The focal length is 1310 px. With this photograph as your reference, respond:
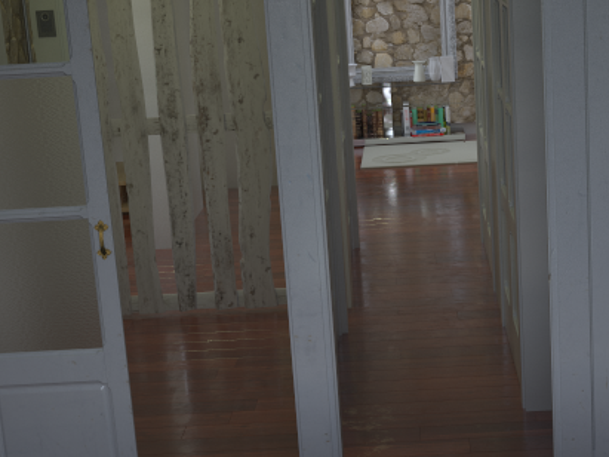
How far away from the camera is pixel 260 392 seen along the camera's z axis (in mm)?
5780

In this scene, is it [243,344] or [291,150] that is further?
[243,344]

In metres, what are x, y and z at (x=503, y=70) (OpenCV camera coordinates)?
(0.86, -0.68, 5.63)

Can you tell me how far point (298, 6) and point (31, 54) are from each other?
2.62ft

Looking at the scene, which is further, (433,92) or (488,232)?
(433,92)

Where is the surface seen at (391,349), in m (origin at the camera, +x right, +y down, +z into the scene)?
(0.42, 0.58, 6.22)

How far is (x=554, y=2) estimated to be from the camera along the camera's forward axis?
12.3ft

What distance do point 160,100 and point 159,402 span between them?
177 centimetres

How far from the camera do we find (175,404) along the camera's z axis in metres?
5.72

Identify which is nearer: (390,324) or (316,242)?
(316,242)

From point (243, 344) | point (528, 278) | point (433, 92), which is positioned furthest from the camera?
point (433, 92)

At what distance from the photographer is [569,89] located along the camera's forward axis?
3806 millimetres

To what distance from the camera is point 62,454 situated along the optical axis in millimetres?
4204

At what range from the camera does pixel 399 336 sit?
6.41 metres

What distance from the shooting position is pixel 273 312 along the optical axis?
22.9 ft

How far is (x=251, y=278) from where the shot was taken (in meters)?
7.00

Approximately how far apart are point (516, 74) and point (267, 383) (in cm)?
184

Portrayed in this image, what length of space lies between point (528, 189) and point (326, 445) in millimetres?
1519

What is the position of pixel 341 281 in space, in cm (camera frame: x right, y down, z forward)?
(18, 26, 648)

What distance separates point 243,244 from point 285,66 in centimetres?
316

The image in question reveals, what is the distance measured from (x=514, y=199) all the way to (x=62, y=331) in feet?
6.41

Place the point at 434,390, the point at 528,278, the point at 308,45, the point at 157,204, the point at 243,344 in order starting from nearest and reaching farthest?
the point at 308,45 < the point at 528,278 < the point at 434,390 < the point at 243,344 < the point at 157,204

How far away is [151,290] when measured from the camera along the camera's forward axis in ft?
23.1
